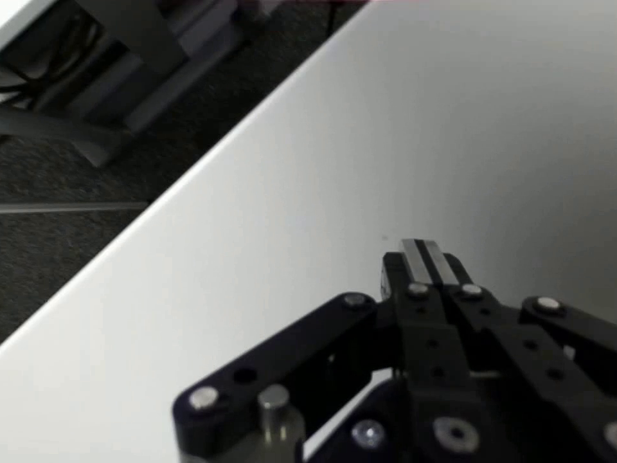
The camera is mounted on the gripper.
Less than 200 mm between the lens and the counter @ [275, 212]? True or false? false
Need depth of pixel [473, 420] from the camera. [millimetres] 74 mm
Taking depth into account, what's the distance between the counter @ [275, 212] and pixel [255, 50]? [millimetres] 885 mm
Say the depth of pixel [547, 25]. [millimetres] 279 mm
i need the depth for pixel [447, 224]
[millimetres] 278 mm
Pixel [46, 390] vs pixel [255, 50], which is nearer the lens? pixel [46, 390]
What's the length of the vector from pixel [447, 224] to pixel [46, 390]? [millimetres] 265 mm
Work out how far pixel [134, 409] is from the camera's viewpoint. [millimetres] 272 mm
